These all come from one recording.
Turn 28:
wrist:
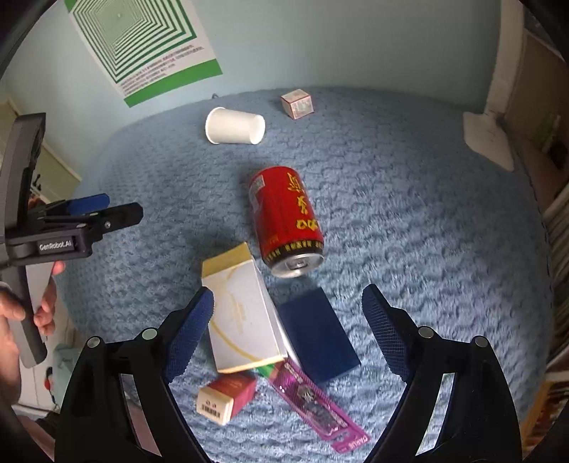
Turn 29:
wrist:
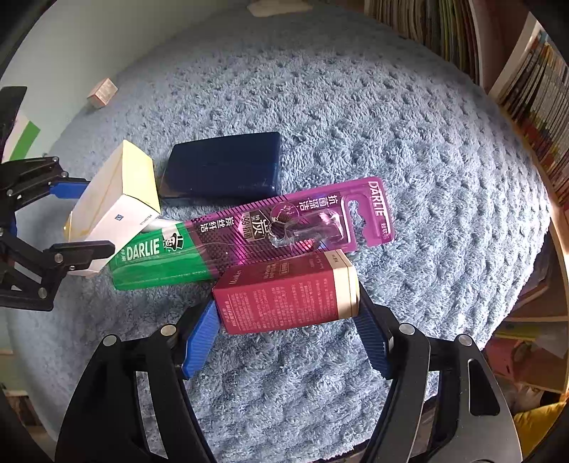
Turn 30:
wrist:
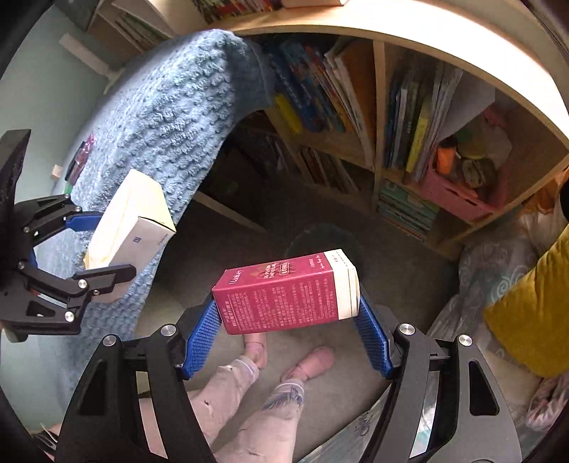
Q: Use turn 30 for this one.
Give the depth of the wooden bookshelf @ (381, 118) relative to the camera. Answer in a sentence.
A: The wooden bookshelf @ (381, 118) sits about 0.313m away.
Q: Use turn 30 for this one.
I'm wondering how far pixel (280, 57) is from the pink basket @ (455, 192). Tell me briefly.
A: 0.465m
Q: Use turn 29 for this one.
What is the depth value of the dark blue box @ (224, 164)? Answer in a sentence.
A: The camera is 0.156m from the dark blue box @ (224, 164).
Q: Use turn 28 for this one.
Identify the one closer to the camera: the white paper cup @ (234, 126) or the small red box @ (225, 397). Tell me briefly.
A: The small red box, it seems.
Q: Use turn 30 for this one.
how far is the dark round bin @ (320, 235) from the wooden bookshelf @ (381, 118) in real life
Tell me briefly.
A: Around 0.405m, point to point.
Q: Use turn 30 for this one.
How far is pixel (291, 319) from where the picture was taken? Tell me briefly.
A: Around 0.098m.
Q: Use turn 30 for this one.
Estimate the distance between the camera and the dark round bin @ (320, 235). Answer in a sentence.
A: That's 0.657m.
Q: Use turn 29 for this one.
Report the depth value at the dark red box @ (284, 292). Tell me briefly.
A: 0.096m from the camera.
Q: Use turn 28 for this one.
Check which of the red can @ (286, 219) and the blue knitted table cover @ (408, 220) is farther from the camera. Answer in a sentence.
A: The blue knitted table cover lies farther out.
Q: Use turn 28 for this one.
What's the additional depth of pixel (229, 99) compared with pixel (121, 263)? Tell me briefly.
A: Around 0.156m deeper.
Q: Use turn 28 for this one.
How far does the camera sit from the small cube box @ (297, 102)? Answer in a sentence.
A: It's 0.351m away.
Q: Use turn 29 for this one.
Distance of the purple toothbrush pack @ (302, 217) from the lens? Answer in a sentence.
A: Its depth is about 0.145m.
